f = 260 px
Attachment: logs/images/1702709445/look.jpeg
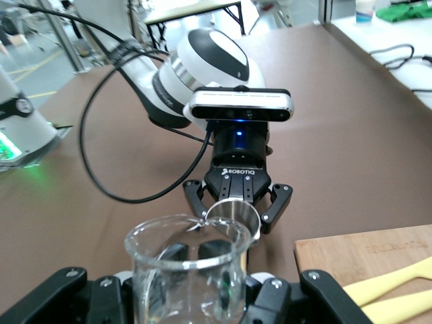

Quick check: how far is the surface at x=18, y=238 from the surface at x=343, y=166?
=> 61.4 centimetres
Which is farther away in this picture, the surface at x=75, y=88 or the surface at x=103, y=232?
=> The surface at x=75, y=88
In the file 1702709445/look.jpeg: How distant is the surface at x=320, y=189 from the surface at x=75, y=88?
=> 107.3 centimetres
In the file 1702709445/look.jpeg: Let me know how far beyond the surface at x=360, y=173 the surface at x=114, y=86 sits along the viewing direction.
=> 57.4 centimetres
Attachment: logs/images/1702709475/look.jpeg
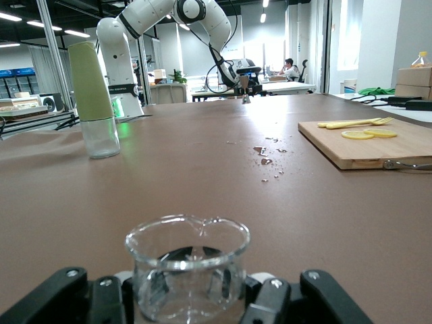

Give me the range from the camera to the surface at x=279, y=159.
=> 46.8 centimetres
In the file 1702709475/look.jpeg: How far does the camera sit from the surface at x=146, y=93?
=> 177.6 centimetres
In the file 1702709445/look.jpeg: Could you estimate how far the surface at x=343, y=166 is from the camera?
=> 46.2 centimetres
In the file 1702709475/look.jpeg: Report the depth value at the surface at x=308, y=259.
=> 21.4 centimetres
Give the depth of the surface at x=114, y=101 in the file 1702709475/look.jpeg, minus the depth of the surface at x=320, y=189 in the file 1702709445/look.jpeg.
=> 65.2 centimetres
